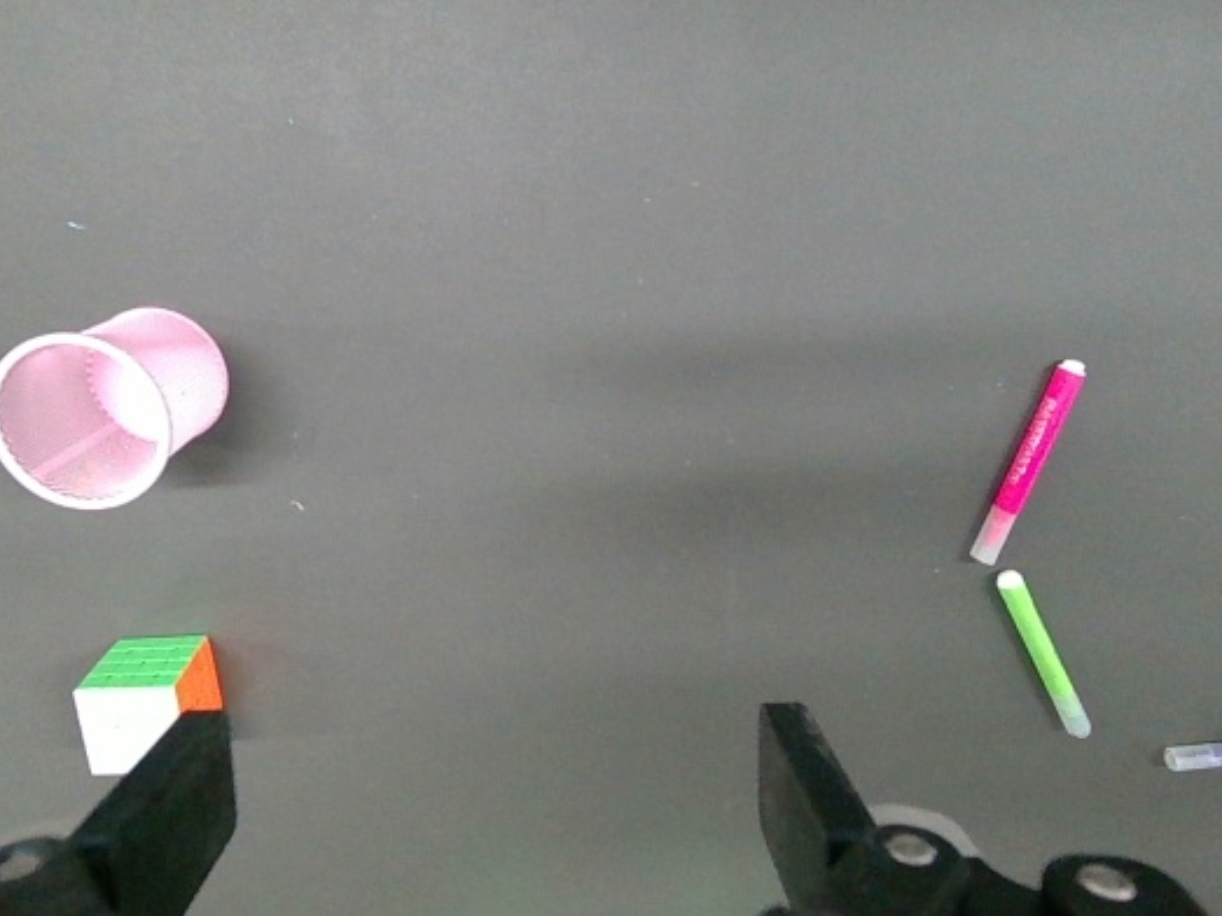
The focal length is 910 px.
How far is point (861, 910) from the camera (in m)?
0.10
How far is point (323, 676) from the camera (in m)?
0.59
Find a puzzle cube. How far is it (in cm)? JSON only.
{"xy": [141, 683], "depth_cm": 53.8}
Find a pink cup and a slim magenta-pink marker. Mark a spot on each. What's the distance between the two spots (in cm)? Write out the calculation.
Pink cup: pixel (89, 412), depth ≈ 52.1 cm
Slim magenta-pink marker: pixel (1066, 384), depth ≈ 52.6 cm
Difference in the image plane ≈ 56.8 cm
Depth difference = 52.6 - 52.1 = 0.5 cm
Total distance = √(difference in the image plane² + depth difference²) = √(56.8² + 0.5²) = 56.8 cm
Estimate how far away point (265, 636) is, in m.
0.58
